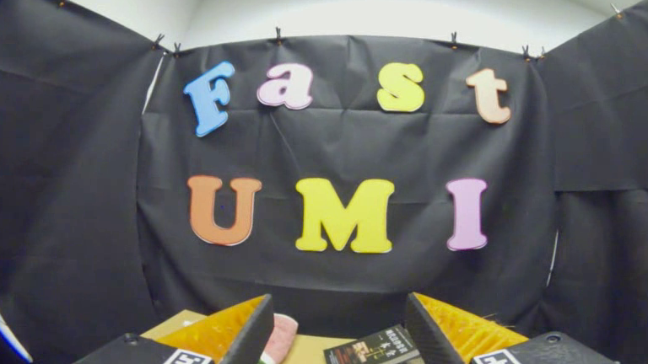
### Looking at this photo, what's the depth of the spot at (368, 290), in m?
approximately 0.92m

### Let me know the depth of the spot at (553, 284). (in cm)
approximately 72cm

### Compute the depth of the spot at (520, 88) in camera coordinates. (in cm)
approximately 92cm

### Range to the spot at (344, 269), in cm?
approximately 95cm

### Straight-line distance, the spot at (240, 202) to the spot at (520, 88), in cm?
approximately 135cm

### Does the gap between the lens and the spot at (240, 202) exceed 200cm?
no

